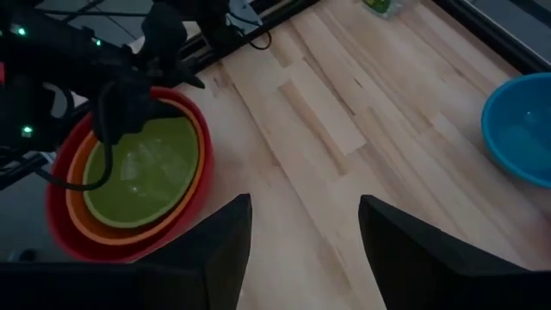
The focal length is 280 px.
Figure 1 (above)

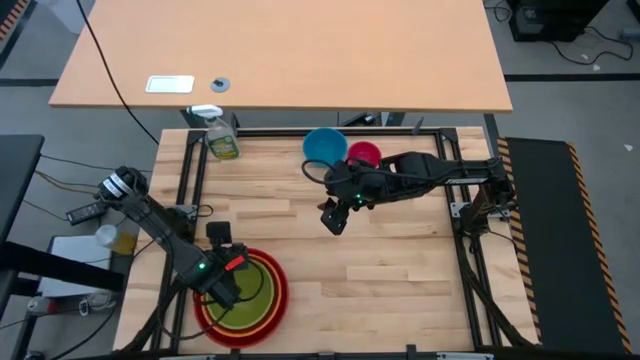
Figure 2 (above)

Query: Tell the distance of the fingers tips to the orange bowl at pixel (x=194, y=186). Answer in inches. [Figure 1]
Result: 10.9
